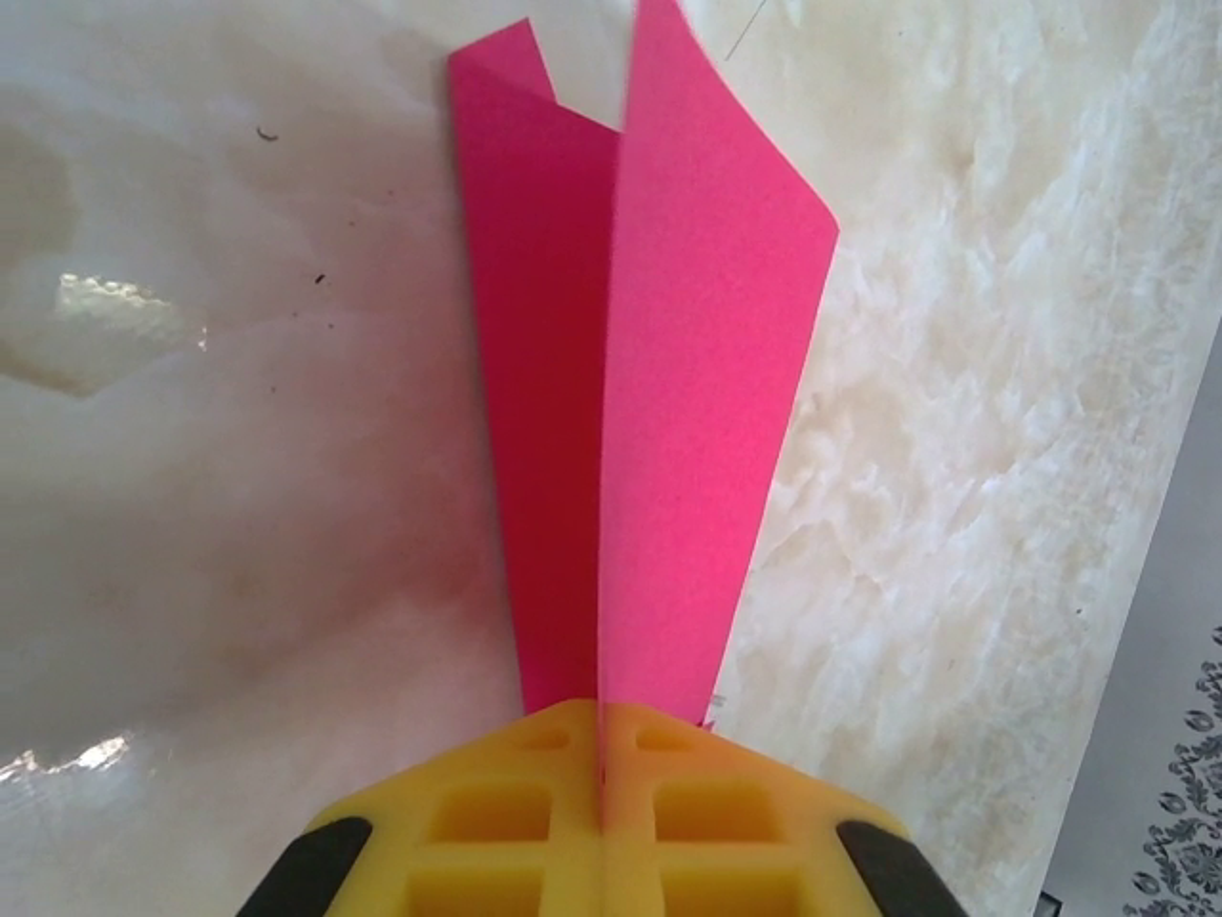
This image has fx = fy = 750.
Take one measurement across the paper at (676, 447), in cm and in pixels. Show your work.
Actual size: about 13.0 cm
Opposite edges: (630, 62), (707, 703)
Size in pixels = sqrt((707 - 630)^2 + (703 - 62)^2) = 646 px
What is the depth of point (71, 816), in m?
0.09
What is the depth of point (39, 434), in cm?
7.9
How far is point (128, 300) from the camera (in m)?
0.08
